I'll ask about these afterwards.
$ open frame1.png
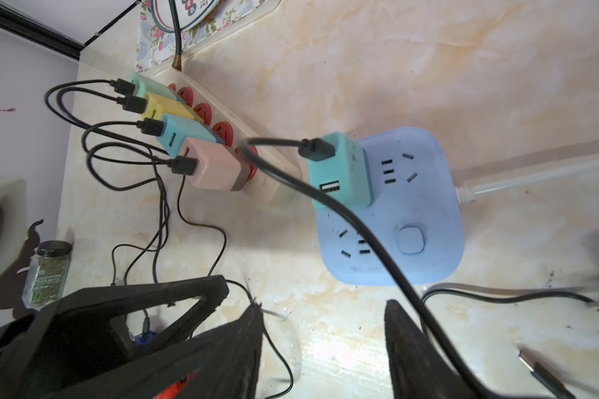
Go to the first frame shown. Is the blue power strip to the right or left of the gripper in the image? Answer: right
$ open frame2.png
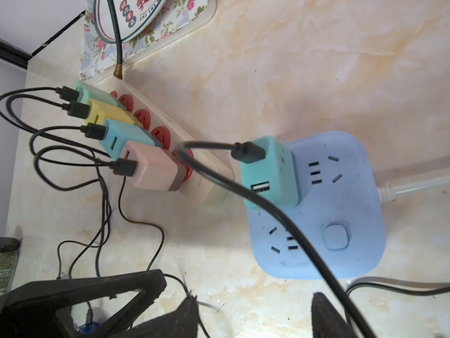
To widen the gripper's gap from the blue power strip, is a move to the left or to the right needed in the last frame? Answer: left
